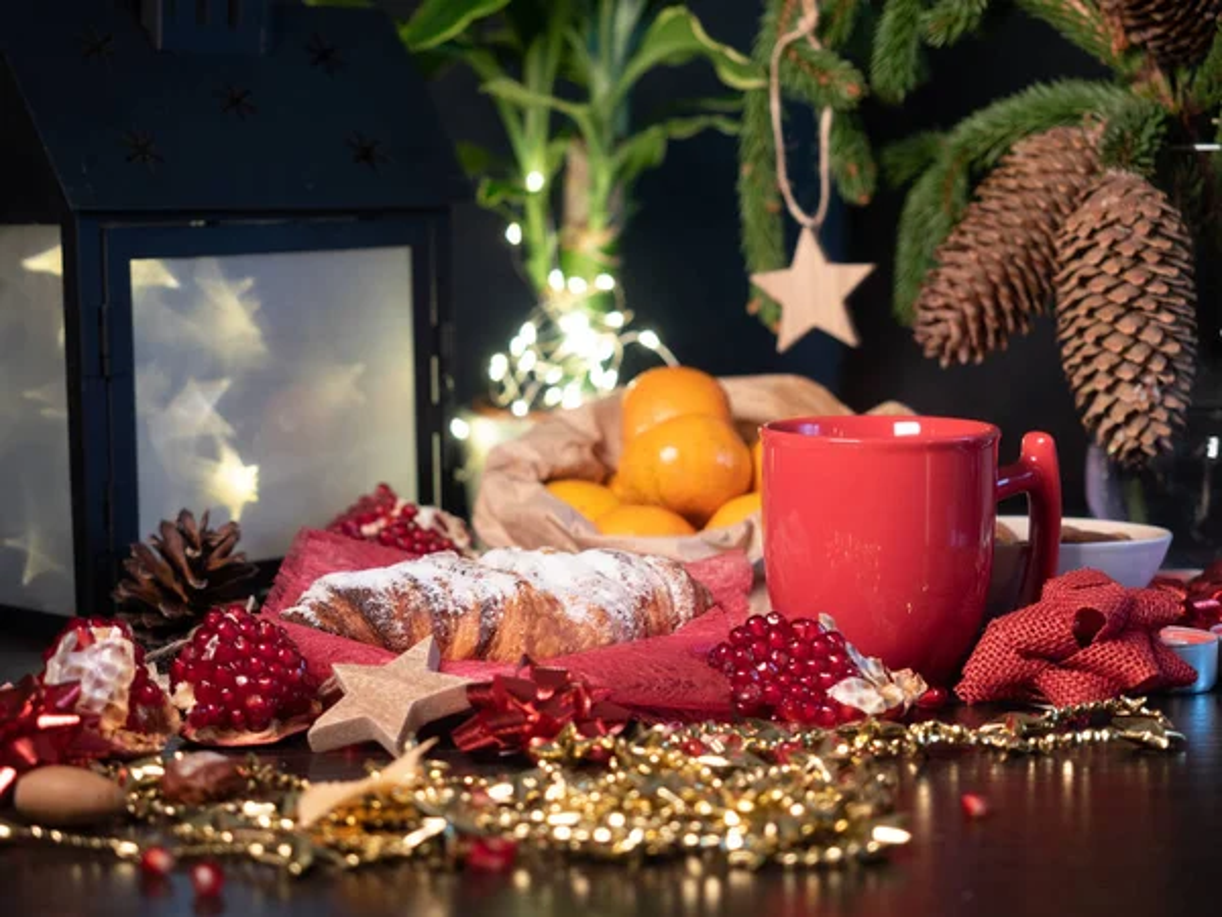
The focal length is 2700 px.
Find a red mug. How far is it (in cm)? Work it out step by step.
Position in the image: (899, 528)
Opposite edges: (764, 520), (1060, 538)
Size in pixels = √((1060 − 764)² + (538 − 520)²) = 297 px
True size ≈ 11.3 cm
Depth = focal length × true size ÷ size in pixels = 2700 × 11.3 ÷ 297 = 102.7 cm
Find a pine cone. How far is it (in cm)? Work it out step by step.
Position in the image: (1127, 316)
Opposite edges: (1121, 172), (1135, 465)
Size in pixels = √((1135 − 1121)² + (465 − 172)²) = 293 px
True size ≈ 13.0 cm
Depth = focal length × true size ÷ size in pixels = 2700 × 13.0 ÷ 293 = 119.8 cm
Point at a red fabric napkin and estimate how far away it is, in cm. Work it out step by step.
Position in the image: (609, 669)
Opposite edges: (271, 596), (724, 677)
Size in pixels = √((724 − 271)² + (677 − 596)²) = 460 px
True size ≈ 17.7 cm
Depth = focal length × true size ÷ size in pixels = 2700 × 17.7 ÷ 460 = 103.9 cm
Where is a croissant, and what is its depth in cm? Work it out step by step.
Position in the image: (508, 602)
Opposite edges: (284, 614), (707, 598)
Size in pixels = √((707 − 284)² + (614 − 598)²) = 423 px
True size ≈ 16.8 cm
Depth = focal length × true size ÷ size in pixels = 2700 × 16.8 ÷ 423 = 107.2 cm
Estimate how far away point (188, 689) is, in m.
1.00
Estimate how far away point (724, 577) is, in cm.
115.1
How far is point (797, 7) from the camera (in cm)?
138.3
